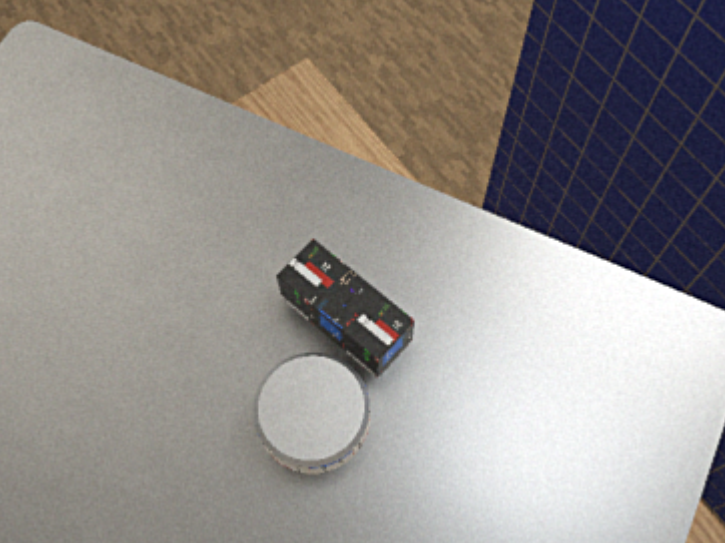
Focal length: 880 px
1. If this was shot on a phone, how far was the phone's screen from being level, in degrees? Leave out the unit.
23
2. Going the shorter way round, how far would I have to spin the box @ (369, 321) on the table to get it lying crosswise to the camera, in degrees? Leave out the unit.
41
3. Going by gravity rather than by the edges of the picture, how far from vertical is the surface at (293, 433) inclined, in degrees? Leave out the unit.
90
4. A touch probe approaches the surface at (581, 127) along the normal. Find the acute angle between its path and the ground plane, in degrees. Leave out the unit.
0
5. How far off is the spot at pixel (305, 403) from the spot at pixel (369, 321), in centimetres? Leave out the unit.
8
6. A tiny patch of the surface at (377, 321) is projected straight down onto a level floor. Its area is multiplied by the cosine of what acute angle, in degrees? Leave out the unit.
0
